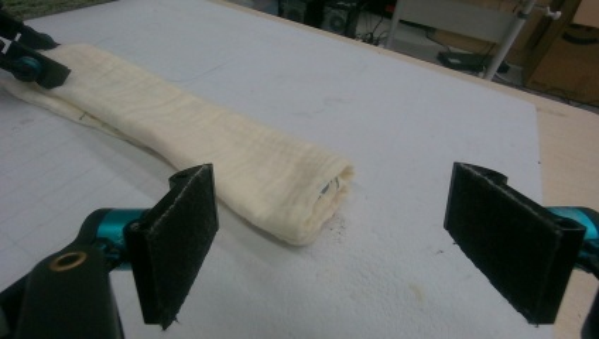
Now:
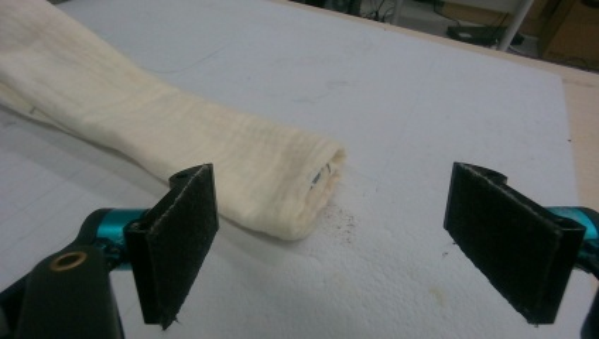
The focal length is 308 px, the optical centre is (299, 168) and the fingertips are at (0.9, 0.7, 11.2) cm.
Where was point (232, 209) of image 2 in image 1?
[246, 209]
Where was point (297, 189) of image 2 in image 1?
[306, 197]
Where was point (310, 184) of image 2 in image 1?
[318, 193]
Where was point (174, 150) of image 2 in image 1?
[198, 150]
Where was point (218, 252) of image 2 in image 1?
[228, 250]
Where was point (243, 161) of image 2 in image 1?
[260, 167]
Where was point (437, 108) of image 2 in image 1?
[423, 127]
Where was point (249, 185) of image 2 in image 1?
[263, 189]
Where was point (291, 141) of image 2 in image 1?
[305, 155]
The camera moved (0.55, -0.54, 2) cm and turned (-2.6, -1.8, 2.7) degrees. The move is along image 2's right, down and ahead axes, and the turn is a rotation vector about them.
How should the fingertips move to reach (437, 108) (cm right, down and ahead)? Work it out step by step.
Same point in image 1: (423, 127)
Lens distortion: small
With the camera's turn undone = (423, 127) rotated by (2.6, 1.8, -2.7) degrees = (433, 106)
Disparity in x = 433 − 437 = -4 px, too small to triangulate
Depth ≈ 26.7 cm
Right of the camera = (x − centre x) × depth ÷ focal length = (437 − 299) × 26.7 ÷ 308 = 12.0 cm
Down from the camera = (y − centre y) × depth ÷ focal length = (108 − 168) × 26.7 ÷ 308 = -5.2 cm
From the fingertips = (right, down, depth) − fingertips = (12.0, -5.2, 26.7) − (0.9, 0.7, 11.2) = (11.1, -5.9, 15.5) cm
Between the fingers? no
